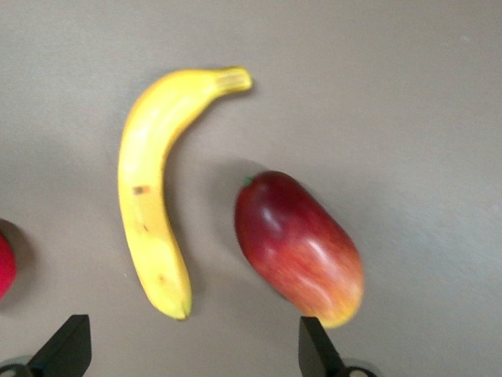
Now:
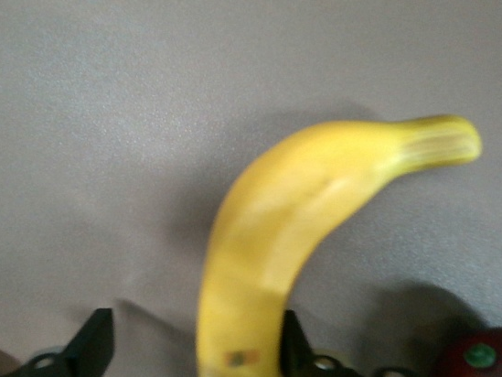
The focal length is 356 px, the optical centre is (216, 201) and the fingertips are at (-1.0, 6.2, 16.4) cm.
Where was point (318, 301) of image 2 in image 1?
[187, 173]
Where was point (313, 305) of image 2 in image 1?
[184, 176]
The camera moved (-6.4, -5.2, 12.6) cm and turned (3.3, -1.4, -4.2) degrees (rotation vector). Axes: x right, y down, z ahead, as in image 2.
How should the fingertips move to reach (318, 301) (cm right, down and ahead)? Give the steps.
In image 1: (187, 173)
Lens distortion: small
With the camera's turn undone = (187, 173) rotated by (-3.3, 1.4, 4.2) degrees = (197, 192)
Shift in x = 197 - 318 = -121 px
Pixels from centre = 197 - 216 = -19 px
Depth = (focal length * move right - pixels from centre * move ahead) / shift = (356 * (-6.4) - (-19) * 12.6) / (-121) = (-2278.4 - (-239.4)) / (-121) = -2039 / (-121) = 16.9 cm
Right of the camera = (x - centre x) * depth / focal length = (318 - 216) * 16.9 / 356 = 4.8 cm
Down from the camera = (y - centre y) * depth / focal length = (301 - 201) * 16.9 / 356 = 4.7 cm
From the fingertips = (right, down, depth) - fingertips = (4.8, 4.7, 16.9) - (-1.0, 6.2, 16.4) = (5.8, -1.5, 0.5) cm
Would closing now pinch that exact spot? no
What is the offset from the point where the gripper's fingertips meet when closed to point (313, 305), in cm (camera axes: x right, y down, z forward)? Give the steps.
In image 1: (184, 176)
Lens distortion: small
With the camera's turn undone = (184, 176) rotated by (-3.3, 1.4, 4.2) degrees = (194, 195)
Shift in x = 194 - 313 = -119 px
Pixels from centre = 194 - 216 = -22 px
Depth = (focal length * move right - pixels from centre * move ahead) / shift = (356 * (-6.4) - (-22) * 12.6) / (-119) = (-2278.4 - (-277.2)) / (-119) = -2001.2 / (-119) = 16.8 cm
Right of the camera = (x - centre x) * depth / focal length = (313 - 216) * 16.8 / 356 = 4.6 cm
Down from the camera = (y - centre y) * depth / focal length = (305 - 201) * 16.8 / 356 = 4.9 cm
From the fingertips = (right, down, depth) - fingertips = (4.6, 4.9, 16.8) - (-1.0, 6.2, 16.4) = (5.6, -1.3, 0.4) cm
Would closing now pinch that exact spot? no
